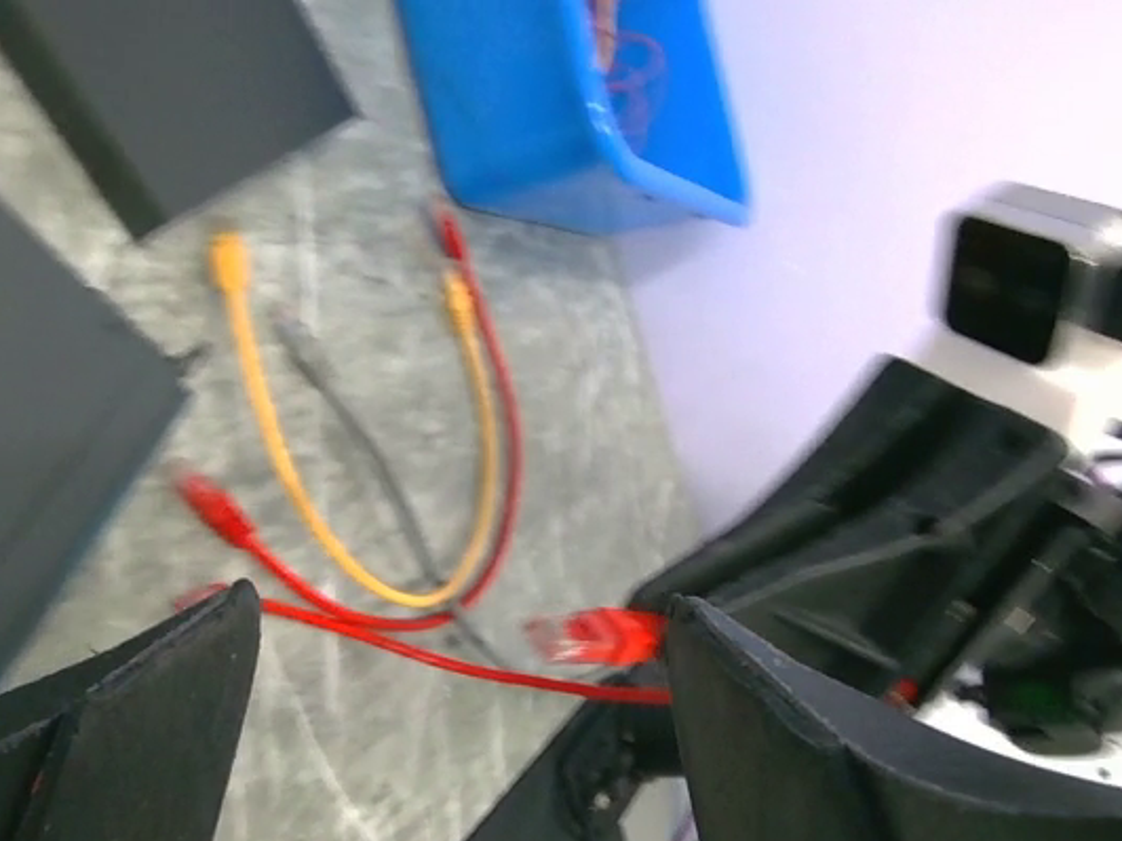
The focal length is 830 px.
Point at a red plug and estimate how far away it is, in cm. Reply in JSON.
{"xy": [211, 504], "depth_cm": 33.4}
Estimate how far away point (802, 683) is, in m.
0.101
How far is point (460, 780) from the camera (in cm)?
43.8
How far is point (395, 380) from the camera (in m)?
0.453
